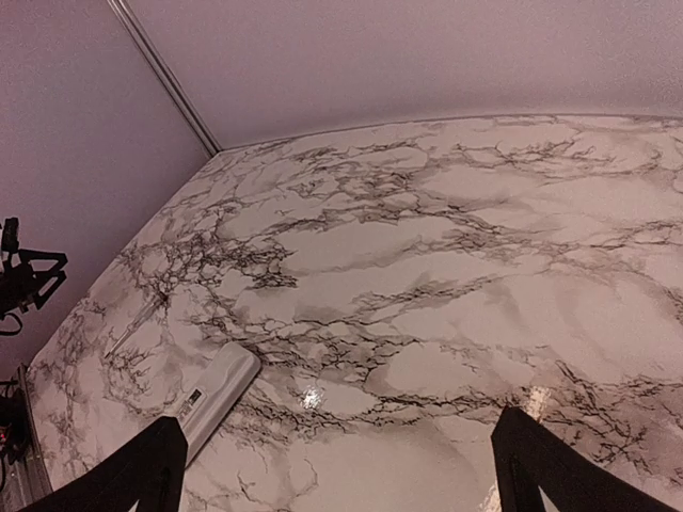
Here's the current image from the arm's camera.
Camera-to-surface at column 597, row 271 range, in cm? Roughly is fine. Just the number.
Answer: 23
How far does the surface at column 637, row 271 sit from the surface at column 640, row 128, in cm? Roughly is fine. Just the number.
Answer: 22
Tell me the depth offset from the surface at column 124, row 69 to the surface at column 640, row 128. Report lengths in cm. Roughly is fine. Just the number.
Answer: -42
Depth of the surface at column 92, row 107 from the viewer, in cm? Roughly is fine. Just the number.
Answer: 68
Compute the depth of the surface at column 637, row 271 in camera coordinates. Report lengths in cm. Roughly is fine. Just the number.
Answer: 21
